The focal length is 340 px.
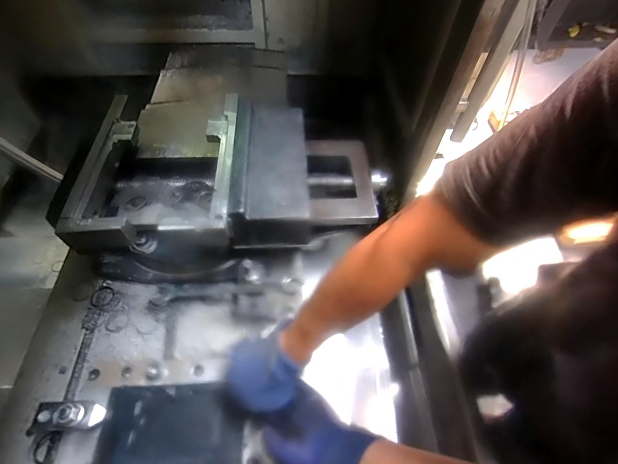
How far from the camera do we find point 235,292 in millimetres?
621

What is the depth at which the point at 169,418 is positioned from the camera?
50.3 cm

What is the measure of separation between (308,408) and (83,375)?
0.412m

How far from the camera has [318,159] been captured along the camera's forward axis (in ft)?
2.423

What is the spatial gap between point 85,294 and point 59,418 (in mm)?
257

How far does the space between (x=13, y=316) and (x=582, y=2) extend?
1.744m

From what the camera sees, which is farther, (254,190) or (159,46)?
(159,46)

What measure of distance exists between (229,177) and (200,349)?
0.313 m

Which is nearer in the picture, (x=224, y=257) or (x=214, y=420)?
(x=214, y=420)

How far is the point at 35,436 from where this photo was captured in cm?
53.0

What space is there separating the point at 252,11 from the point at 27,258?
1.268m

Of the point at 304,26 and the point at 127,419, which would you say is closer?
the point at 127,419

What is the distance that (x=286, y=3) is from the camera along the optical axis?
54.05 inches

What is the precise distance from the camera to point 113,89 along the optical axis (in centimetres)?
159.0

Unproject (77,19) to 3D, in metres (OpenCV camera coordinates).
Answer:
(-0.920, -0.847, 1.343)

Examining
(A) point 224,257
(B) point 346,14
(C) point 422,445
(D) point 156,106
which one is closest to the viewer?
(A) point 224,257

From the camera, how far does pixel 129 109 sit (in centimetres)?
165.7

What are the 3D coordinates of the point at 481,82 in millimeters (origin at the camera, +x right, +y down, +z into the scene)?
(356, -310, 697)

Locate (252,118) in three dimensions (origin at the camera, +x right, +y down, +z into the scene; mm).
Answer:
(-117, -236, 701)

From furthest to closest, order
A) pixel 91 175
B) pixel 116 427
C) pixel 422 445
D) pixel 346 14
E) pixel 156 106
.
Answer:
pixel 346 14 → pixel 156 106 → pixel 422 445 → pixel 91 175 → pixel 116 427

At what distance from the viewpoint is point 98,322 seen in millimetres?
640

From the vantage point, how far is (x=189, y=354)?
60.3cm

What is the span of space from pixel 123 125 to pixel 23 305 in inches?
28.20
